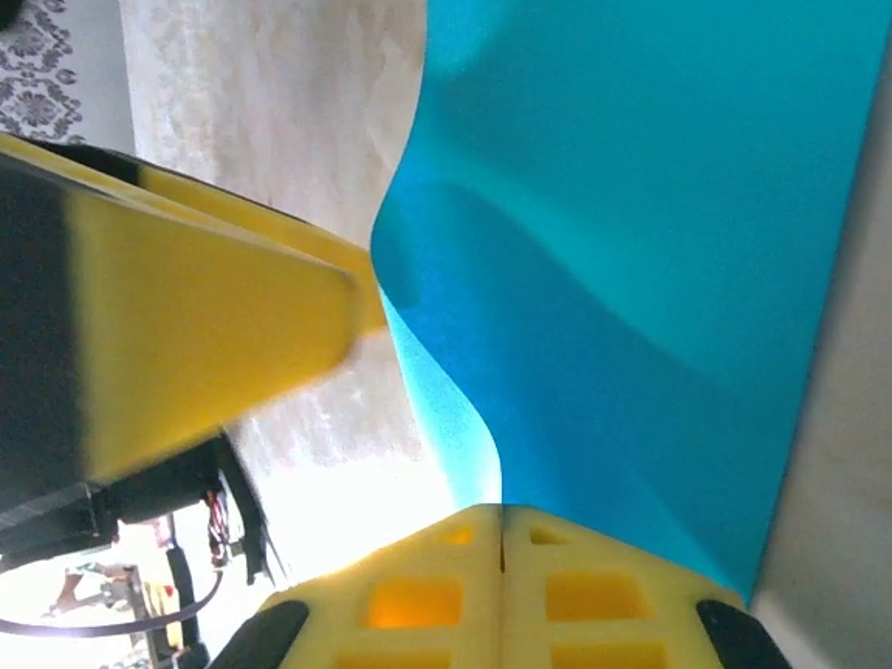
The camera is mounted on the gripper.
<question>The teal-blue paper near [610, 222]: left or right of the hand?</question>
<answer>Right.</answer>
<question>How far is the teal-blue paper in front of your fingers, counting only the direction they point (meters)?</question>
<answer>Around 0.028 m.</answer>
<question>Vertically, in the tool's frame, how far is it from the tool tip's line to the teal-blue paper (meters)?</question>
<answer>0.041 m up.</answer>
